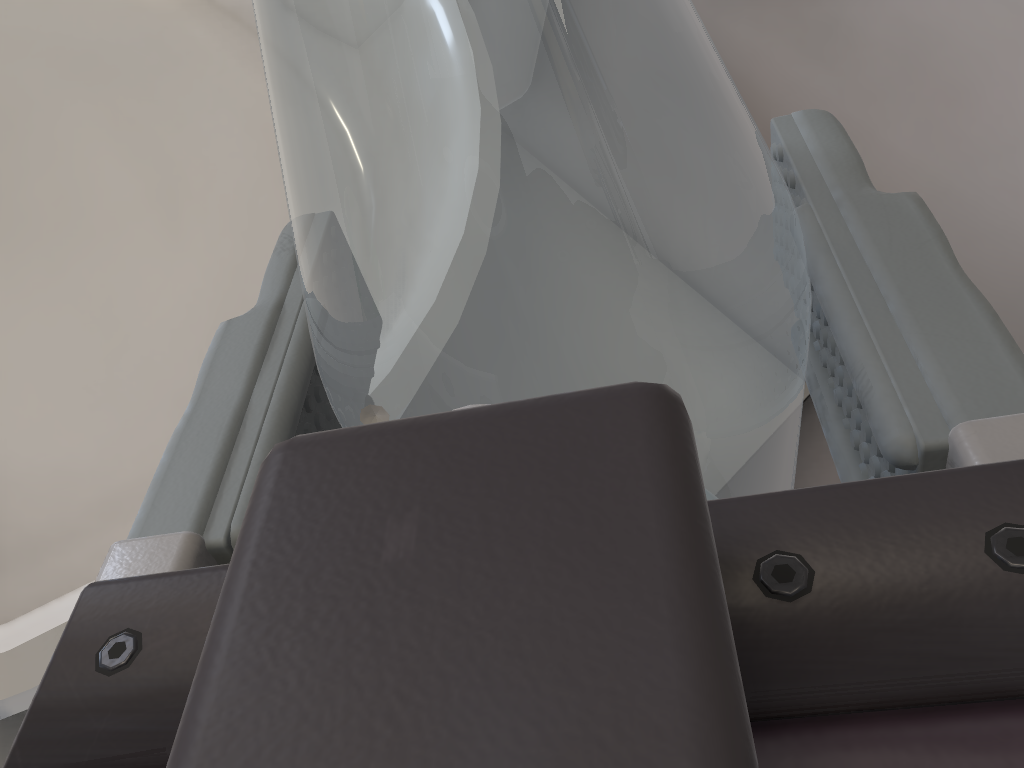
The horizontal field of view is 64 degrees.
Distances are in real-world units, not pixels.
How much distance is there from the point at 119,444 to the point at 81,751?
0.889 ft

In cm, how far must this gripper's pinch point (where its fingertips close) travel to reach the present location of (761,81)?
23.8

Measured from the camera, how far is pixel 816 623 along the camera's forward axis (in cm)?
6.4

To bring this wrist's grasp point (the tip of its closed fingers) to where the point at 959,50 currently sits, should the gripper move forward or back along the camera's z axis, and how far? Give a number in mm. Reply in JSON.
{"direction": "forward", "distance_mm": 132}

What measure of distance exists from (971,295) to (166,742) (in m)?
0.097

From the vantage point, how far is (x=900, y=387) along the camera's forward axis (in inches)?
3.59

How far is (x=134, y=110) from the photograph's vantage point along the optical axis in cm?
40.7

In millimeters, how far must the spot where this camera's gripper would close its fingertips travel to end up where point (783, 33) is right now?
230

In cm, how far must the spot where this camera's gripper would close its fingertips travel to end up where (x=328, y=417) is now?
5.6

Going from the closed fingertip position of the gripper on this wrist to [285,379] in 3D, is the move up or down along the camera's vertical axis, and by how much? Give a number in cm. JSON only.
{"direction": "down", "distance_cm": 2.9}

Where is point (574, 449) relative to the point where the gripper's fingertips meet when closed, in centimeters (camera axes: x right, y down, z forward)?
(-0.4, 3.3, -10.2)

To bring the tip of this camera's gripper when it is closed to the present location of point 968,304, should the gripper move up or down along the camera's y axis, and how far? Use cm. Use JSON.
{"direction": "down", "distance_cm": 2.0}

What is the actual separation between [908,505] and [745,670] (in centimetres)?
2.0

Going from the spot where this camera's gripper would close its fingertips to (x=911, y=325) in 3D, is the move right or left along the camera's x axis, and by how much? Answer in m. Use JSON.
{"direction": "right", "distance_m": 0.038}

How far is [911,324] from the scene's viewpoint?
0.315 ft

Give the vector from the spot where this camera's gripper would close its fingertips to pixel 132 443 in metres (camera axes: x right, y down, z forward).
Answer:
(-0.155, 0.052, 0.162)

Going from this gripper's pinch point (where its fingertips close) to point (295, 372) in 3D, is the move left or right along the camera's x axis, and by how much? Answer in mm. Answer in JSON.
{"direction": "left", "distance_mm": 40}

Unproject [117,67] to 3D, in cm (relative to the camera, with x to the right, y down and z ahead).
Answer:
(-20.0, -16.0, 41.7)

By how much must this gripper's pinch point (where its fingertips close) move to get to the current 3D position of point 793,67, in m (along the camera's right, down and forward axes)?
(0.106, -0.100, 0.180)

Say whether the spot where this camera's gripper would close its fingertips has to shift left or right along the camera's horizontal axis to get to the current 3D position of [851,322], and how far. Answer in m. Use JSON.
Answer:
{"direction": "right", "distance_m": 0.033}
